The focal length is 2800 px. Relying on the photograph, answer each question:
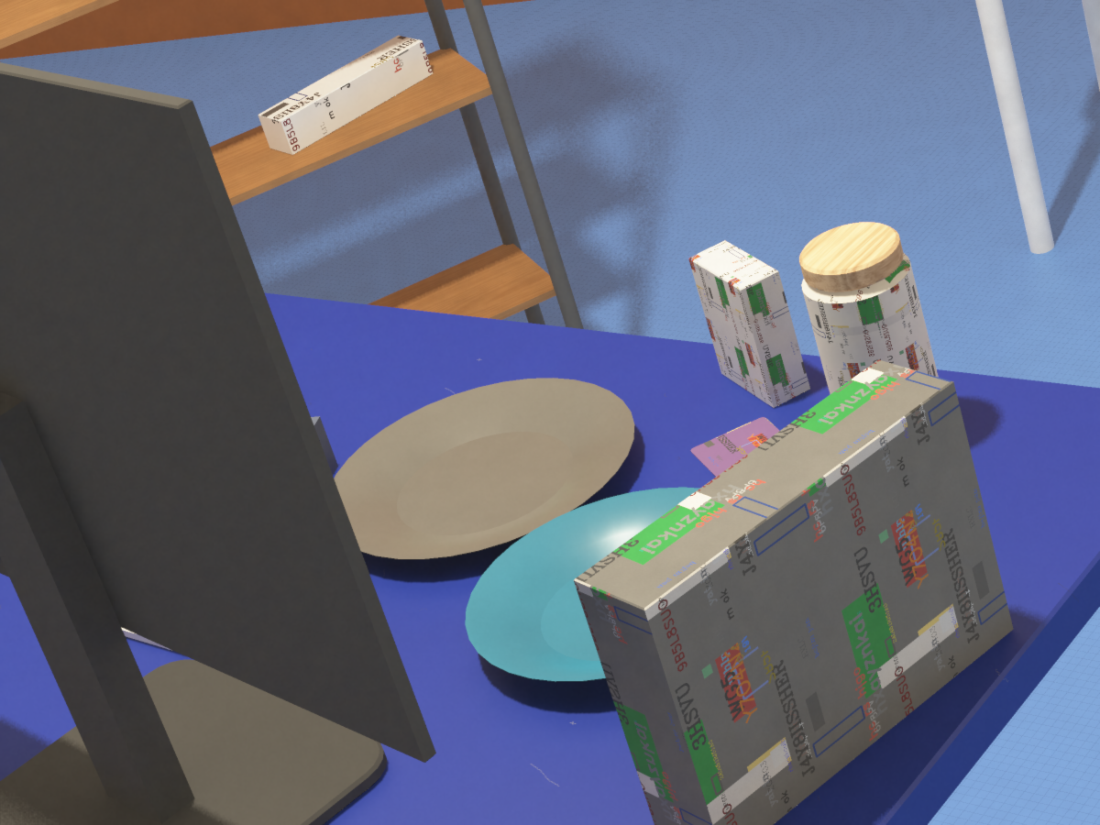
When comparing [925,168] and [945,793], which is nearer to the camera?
[945,793]

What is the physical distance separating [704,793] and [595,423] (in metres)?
0.47

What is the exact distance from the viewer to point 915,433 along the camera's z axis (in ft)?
4.73

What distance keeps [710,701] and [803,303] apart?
76.25 inches

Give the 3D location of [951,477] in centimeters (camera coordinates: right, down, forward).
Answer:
(21.1, 3.4, 146.8)

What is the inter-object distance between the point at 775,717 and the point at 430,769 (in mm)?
237

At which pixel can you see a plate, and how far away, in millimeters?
(483,467), 1838 millimeters

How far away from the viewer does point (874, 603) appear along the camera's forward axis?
1453 mm

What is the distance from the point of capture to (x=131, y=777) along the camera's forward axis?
61.94 inches

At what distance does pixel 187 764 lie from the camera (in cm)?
162.4

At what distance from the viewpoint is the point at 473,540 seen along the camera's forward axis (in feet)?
5.73

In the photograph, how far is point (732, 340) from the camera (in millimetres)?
1816

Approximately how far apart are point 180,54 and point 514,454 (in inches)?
115.40

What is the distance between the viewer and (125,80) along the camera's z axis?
4611 mm

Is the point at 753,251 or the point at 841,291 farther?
the point at 753,251

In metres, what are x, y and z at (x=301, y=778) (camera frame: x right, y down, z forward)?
(-0.141, 0.207, 1.579)

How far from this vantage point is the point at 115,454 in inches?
55.85

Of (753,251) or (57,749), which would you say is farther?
(753,251)
